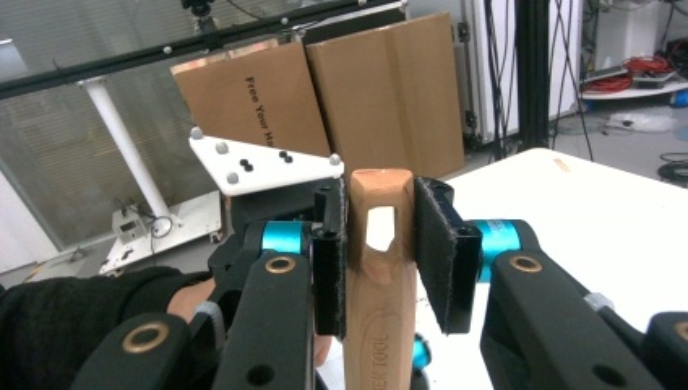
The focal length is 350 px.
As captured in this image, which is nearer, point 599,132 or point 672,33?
point 599,132

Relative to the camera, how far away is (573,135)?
2.318 m

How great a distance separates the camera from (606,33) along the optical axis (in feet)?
8.807

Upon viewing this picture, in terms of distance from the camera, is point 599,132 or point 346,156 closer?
point 346,156

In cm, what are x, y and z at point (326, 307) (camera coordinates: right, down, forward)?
(-0.4, 2.6, 8.0)

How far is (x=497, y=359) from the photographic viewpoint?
68mm

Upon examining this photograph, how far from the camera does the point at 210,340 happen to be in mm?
64

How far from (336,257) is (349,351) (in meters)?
0.055

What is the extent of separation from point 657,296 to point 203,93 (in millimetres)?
1712

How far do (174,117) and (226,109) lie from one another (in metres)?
0.716

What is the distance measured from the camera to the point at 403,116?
1.926 meters

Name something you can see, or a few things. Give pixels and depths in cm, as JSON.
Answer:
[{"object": "grey three-cornered plate", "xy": [262, 168], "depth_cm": 17.4}, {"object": "black sleeve", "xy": [72, 314], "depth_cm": 27.1}]

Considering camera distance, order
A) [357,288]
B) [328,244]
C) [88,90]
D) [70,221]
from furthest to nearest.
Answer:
[70,221] → [88,90] → [357,288] → [328,244]

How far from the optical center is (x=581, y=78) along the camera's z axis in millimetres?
2668

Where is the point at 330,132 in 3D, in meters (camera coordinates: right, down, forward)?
(-0.073, -0.332, 1.896)

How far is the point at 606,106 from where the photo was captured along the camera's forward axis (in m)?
2.631

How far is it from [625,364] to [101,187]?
2.642 metres

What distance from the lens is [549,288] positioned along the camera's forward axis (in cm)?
6.1
